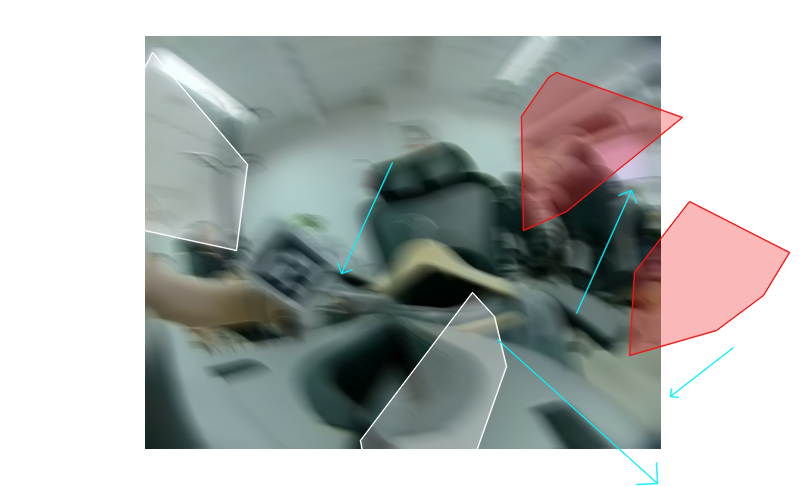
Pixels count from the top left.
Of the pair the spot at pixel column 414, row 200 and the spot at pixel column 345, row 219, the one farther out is the spot at pixel column 345, row 219.
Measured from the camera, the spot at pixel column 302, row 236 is 119 mm away.
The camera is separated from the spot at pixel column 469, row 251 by 487 mm.
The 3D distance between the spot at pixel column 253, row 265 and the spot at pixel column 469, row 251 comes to 526 mm.
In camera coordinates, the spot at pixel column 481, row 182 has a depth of 476 mm.
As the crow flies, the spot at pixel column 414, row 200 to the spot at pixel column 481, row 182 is 255 mm.
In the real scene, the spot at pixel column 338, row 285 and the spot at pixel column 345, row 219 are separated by 1690 mm, point to point.
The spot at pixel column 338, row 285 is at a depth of 171 mm.
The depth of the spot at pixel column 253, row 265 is 94 mm.
